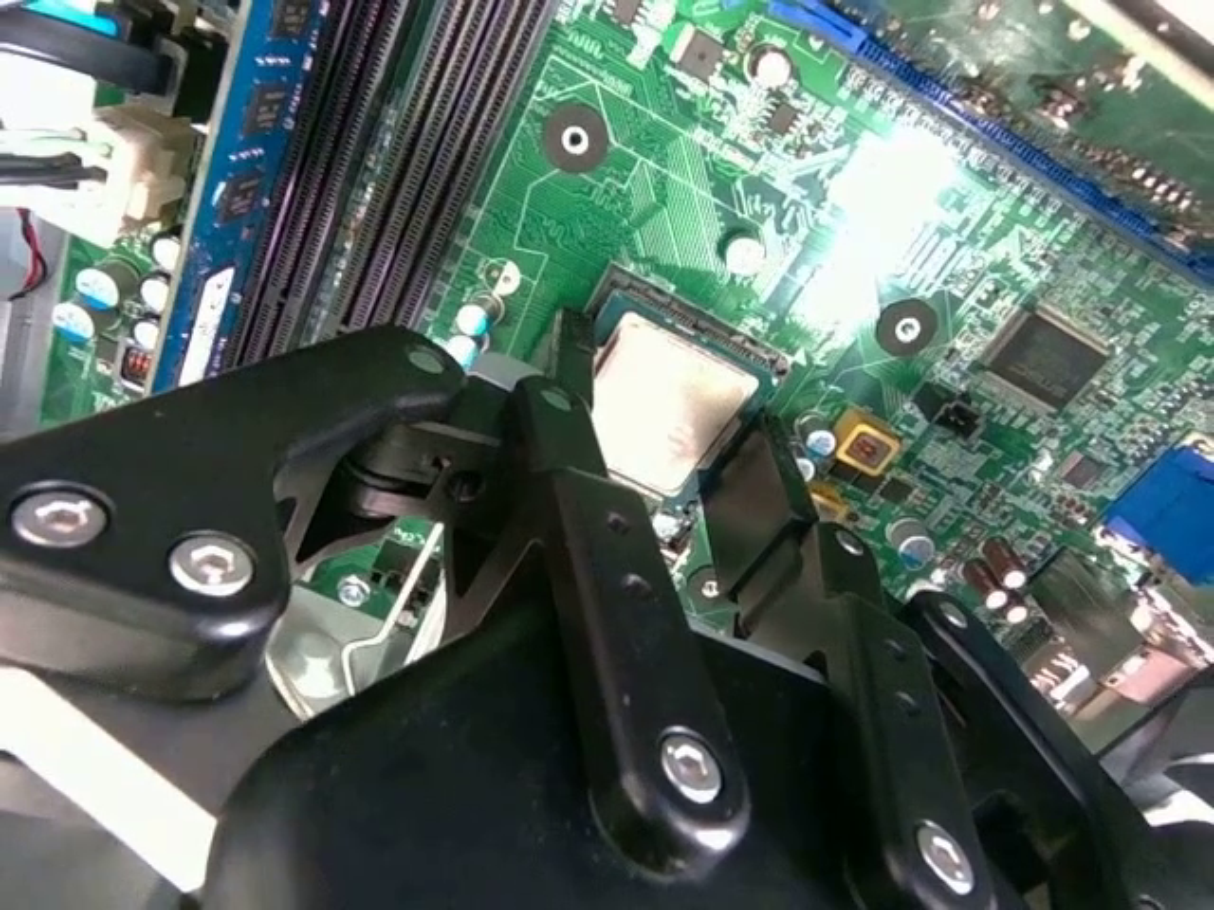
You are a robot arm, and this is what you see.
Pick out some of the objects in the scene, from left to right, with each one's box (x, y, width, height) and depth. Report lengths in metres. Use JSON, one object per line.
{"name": "blue RAM module", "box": [150, 0, 178, 392], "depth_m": 0.110}
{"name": "green computer motherboard", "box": [423, 0, 791, 597], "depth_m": 0.154}

